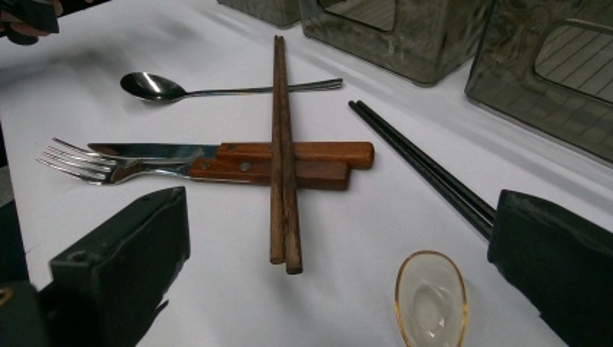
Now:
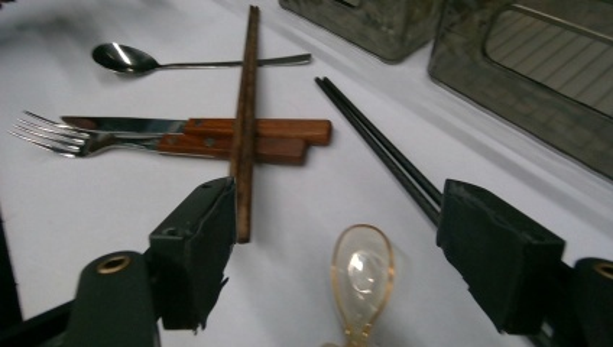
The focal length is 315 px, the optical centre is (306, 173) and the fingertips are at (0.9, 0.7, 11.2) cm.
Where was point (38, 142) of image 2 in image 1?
[64, 169]
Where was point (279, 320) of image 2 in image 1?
out of view
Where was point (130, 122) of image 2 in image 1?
[159, 148]
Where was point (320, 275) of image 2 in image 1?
[379, 309]
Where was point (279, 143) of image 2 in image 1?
[320, 167]
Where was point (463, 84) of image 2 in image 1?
[506, 103]
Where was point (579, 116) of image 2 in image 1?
out of view
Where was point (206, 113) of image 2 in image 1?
[238, 138]
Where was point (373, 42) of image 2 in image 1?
[406, 66]
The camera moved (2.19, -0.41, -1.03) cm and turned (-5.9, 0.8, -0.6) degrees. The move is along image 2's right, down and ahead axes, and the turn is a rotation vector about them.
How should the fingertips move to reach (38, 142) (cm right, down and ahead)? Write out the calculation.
In image 1: (64, 169)
Lens distortion: small, but there's too little parallax to triangulate reliably
Estimated depth ≈ 22.1 cm
Right of the camera ≈ -19.0 cm
Down from the camera ≈ -2.2 cm
Offset = (right, down, depth) − fingertips = (-19.0, -2.2, 22.1) − (0.9, 0.7, 11.2) = (-19.9, -2.9, 10.9) cm
Between the fingers? no
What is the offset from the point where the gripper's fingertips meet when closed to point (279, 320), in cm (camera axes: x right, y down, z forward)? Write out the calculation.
In image 1: out of view, so can't triangulate
Estimated depth ≈ 14.0 cm
Right of the camera = (x − centre x) × depth ÷ focal length = (279 − 306) × 14.0 ÷ 315 = -1.2 cm
Down from the camera = (y − centre y) × depth ÷ focal length = (320 − 173) × 14.0 ÷ 315 = 6.5 cm
Offset = (right, down, depth) − fingertips = (-1.2, 6.5, 14.0) − (0.9, 0.7, 11.2) = (-2.1, 5.8, 2.8) cm
Between the fingers? no
